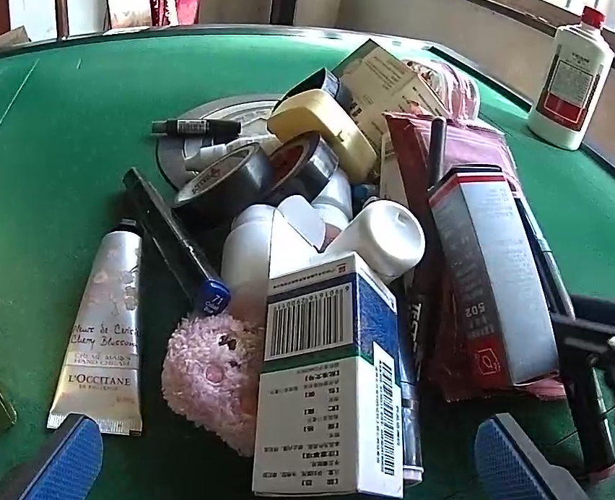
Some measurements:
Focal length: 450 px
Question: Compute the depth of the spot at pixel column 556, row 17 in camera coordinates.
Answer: ~1152 mm

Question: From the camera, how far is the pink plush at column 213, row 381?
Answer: ~145 mm

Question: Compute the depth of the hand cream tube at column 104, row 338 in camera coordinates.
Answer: ~171 mm

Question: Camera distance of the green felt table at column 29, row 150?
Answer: ~311 mm

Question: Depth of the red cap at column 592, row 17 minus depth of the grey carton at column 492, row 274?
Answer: ~214 mm

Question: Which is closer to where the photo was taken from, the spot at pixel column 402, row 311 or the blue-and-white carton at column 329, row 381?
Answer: the blue-and-white carton at column 329, row 381

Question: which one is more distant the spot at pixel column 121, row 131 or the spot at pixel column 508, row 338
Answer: the spot at pixel column 121, row 131

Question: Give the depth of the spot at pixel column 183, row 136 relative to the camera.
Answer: ~344 mm

